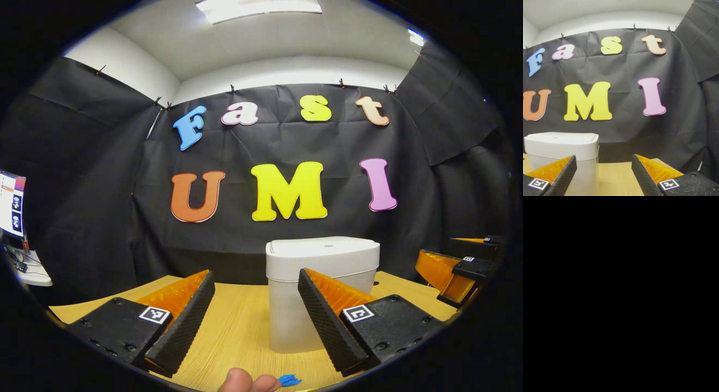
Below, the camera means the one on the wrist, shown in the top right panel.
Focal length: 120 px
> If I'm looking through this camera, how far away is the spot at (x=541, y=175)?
I'd say 6.4 centimetres.
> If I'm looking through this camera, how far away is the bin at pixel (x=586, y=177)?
I'd say 19.9 centimetres.
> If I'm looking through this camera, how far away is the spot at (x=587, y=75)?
I'd say 82.5 centimetres.
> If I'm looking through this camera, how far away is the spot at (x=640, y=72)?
I'd say 82.9 centimetres.
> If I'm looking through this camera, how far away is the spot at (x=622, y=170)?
I'd say 54.3 centimetres.
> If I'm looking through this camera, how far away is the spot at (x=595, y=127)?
I'd say 72.0 centimetres.
